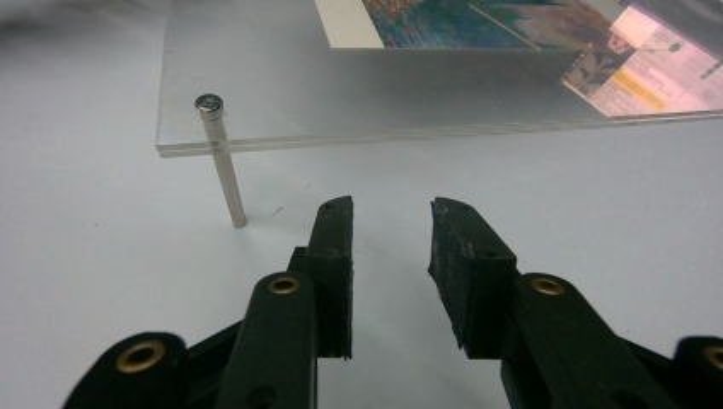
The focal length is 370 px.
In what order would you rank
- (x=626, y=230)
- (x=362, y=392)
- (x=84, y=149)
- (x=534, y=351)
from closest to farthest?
(x=534, y=351) → (x=362, y=392) → (x=626, y=230) → (x=84, y=149)

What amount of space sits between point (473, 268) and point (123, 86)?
0.243 meters

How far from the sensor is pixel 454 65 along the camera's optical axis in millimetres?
145

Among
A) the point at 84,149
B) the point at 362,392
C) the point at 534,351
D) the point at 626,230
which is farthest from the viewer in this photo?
the point at 84,149

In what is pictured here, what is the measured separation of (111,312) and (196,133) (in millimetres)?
90

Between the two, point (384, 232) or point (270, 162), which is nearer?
point (384, 232)

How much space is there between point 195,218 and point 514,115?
0.464 feet

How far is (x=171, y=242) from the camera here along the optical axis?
16.2cm

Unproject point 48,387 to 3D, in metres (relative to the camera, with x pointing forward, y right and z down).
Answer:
(0.130, -0.110, 0.065)

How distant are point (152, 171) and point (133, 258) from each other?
0.050m

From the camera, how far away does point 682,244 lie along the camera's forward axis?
159mm

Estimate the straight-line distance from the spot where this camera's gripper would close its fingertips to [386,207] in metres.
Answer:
0.060

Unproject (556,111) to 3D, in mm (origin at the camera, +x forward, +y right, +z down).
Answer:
(136, 72, -34)

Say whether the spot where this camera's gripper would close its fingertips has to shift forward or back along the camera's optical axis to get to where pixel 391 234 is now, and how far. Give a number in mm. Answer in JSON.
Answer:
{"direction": "forward", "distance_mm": 51}

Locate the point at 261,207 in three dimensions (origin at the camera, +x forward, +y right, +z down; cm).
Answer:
(17.3, -4.6, 0.1)

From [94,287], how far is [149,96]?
4.77 inches

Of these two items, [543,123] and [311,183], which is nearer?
[543,123]

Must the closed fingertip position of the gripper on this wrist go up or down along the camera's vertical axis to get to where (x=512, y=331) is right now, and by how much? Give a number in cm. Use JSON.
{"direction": "down", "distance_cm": 1.8}

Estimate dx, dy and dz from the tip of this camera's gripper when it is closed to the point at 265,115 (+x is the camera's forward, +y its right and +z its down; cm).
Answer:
(0.1, -3.8, -3.4)

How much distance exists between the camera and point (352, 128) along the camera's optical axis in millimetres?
117

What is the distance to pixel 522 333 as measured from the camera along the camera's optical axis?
0.205 feet

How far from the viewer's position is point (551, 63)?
0.156m

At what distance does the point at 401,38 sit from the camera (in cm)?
15.0

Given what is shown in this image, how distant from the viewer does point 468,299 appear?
0.074 meters

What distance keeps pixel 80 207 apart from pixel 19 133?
0.075m

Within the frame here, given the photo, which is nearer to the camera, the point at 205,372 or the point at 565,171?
the point at 205,372

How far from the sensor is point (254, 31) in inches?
5.39
